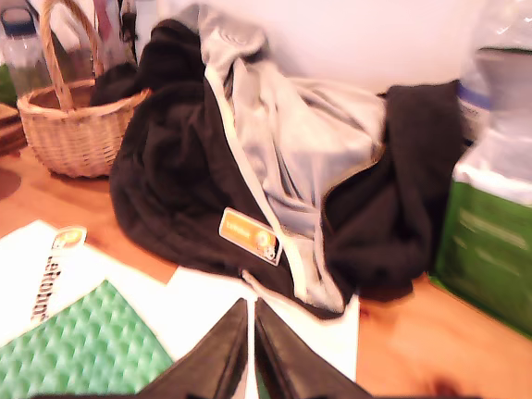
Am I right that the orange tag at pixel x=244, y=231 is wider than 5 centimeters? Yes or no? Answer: no
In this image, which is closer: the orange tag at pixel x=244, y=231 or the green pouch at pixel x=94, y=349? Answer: green pouch
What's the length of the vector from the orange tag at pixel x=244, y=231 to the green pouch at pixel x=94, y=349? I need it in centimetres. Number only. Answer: 23.7
